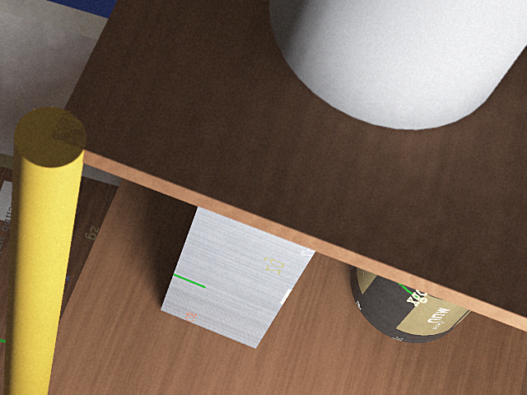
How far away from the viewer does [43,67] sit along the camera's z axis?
0.824 meters

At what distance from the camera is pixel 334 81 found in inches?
14.11

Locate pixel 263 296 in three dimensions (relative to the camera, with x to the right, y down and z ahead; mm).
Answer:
(0, 49, 557)

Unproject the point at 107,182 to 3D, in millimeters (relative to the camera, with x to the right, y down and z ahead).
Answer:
(-133, -13, 954)

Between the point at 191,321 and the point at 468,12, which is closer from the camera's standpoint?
the point at 468,12

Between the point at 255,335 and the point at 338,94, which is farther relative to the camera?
the point at 255,335

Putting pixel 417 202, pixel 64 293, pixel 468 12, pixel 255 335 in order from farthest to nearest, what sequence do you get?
1. pixel 64 293
2. pixel 255 335
3. pixel 417 202
4. pixel 468 12

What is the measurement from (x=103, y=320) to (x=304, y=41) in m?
0.289

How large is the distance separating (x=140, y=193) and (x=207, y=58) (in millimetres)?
285

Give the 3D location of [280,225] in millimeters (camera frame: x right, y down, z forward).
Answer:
(5, 9, 344)

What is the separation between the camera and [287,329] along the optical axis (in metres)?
0.624

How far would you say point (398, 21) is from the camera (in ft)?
1.061

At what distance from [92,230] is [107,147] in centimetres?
59.8

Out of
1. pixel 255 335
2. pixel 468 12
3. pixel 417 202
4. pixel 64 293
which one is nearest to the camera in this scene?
pixel 468 12

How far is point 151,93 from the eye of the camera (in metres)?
0.355

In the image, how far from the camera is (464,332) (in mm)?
647

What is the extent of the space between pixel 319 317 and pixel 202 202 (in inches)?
11.71

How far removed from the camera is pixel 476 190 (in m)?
0.365

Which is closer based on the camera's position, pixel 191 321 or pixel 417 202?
pixel 417 202

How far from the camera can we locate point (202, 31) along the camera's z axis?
371mm

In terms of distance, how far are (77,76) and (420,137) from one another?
1.630ft

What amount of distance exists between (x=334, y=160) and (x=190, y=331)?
27.4 centimetres

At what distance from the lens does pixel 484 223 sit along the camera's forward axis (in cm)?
36.0
